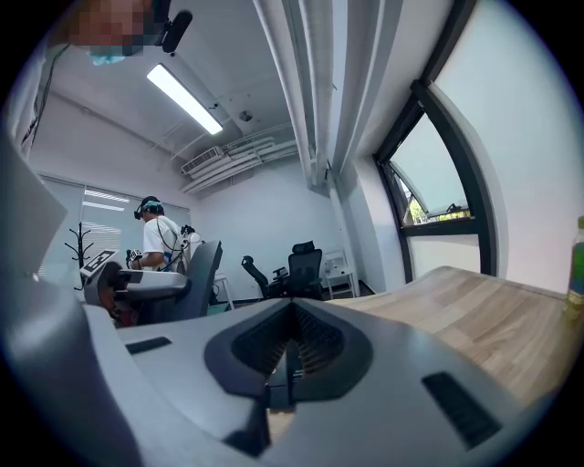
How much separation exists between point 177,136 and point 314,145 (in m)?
2.528

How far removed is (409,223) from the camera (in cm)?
113.6

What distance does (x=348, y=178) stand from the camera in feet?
5.515

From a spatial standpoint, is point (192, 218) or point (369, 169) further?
point (192, 218)

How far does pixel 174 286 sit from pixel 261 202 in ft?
8.608

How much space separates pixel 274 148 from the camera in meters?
2.166

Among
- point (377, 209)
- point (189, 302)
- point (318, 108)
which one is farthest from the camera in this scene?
point (377, 209)

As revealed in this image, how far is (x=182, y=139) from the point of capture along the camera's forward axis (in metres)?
1.917

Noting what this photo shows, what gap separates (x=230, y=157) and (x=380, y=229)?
259.6 cm

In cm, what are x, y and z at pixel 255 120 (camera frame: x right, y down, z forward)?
(-62.0, -191.8, 197.9)

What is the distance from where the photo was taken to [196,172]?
230.0 cm

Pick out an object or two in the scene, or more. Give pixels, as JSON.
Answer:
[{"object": "person", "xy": [156, 240]}]

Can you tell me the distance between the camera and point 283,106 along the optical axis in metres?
1.813

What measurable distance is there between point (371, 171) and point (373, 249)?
852 millimetres

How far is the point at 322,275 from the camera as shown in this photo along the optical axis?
2.292m

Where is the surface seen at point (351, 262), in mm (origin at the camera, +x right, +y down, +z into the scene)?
(868, 442, 1846)

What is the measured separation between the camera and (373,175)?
1.270 m

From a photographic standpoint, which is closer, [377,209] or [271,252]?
[377,209]
